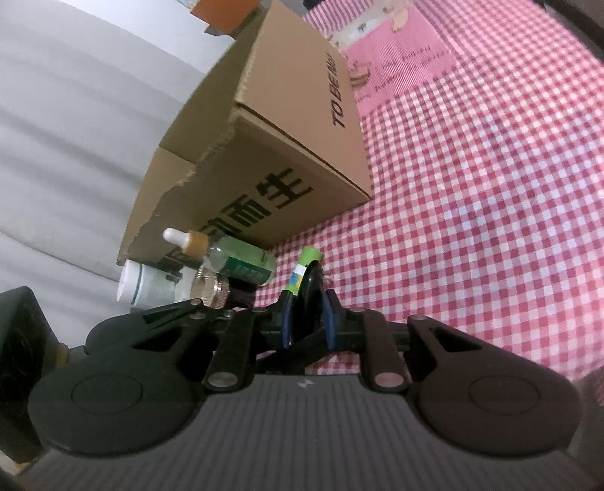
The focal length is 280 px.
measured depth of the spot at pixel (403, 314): 15.2 centimetres
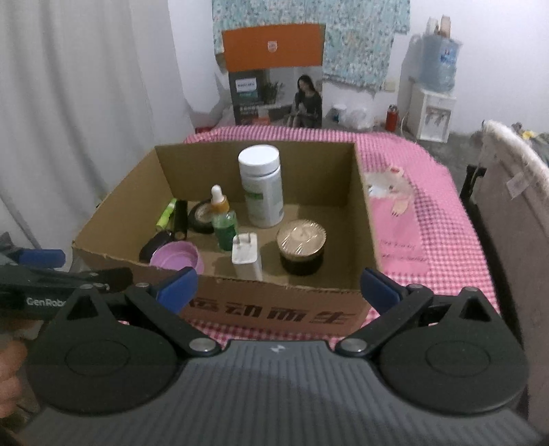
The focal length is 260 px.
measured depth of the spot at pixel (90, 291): 7.0 centimetres
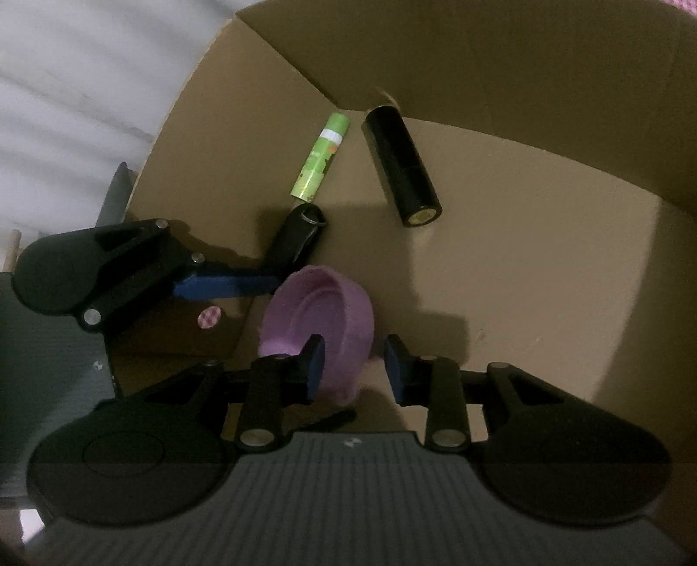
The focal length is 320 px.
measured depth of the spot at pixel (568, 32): 7.4 centimetres
